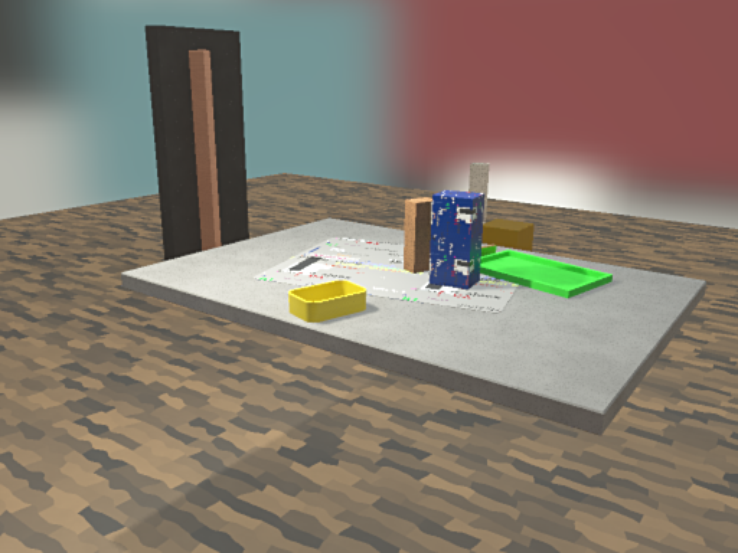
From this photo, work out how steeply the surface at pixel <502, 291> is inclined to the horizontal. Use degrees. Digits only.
0
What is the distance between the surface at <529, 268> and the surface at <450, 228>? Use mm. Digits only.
214
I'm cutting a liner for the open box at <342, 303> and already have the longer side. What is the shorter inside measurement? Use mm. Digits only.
66
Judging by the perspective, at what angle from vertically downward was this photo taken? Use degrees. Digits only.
73
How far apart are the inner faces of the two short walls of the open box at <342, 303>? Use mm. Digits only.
102
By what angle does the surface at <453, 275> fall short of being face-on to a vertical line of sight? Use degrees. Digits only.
90
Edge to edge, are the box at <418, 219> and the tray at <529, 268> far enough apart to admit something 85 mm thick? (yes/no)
No
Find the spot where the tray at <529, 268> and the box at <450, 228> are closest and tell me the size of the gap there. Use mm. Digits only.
37
